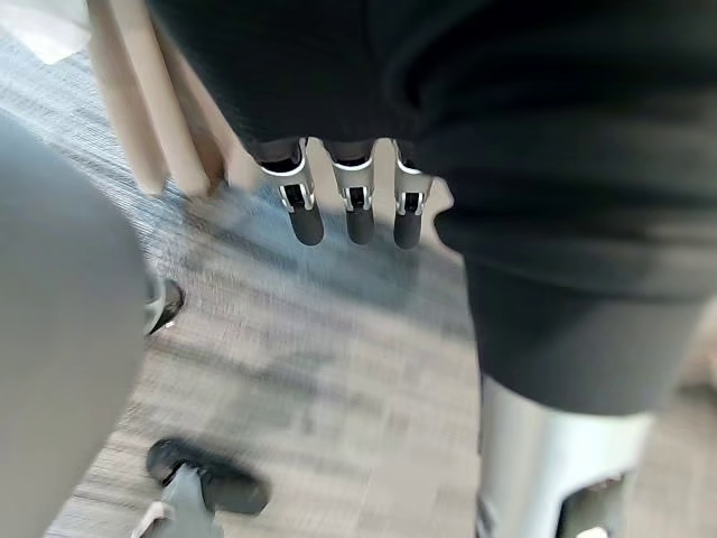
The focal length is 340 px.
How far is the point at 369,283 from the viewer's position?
0.617 metres

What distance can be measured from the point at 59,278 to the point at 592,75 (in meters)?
0.188

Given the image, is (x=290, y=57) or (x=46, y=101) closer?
(x=290, y=57)

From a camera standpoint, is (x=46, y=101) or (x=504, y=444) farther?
(x=46, y=101)

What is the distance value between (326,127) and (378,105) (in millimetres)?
15

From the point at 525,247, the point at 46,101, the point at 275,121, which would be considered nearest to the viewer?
the point at 525,247

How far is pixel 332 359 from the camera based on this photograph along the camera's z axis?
0.591 meters

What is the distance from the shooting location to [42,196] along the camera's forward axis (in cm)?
14.4

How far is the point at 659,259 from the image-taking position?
0.153 feet

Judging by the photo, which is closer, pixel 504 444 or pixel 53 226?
pixel 504 444

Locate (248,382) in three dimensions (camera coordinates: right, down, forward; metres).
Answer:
(-0.196, 0.169, 0.555)

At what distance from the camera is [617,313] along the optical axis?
0.166ft

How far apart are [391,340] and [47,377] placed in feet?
1.715

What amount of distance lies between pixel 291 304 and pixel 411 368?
250 mm

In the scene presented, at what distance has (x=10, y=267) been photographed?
0.124m

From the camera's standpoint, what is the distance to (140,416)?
512 mm

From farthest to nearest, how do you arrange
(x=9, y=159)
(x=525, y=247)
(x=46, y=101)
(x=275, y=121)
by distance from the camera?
(x=46, y=101) → (x=9, y=159) → (x=275, y=121) → (x=525, y=247)

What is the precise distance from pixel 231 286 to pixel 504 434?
1.820ft

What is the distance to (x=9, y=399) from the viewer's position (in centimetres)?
11.8

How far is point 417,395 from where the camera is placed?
0.629 metres

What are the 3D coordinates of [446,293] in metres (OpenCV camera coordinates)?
(0.153, 0.027, 0.660)

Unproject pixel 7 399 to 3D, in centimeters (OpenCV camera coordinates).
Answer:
(-12.7, 4.2, 11.7)

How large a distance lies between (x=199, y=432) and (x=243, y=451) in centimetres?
7.5
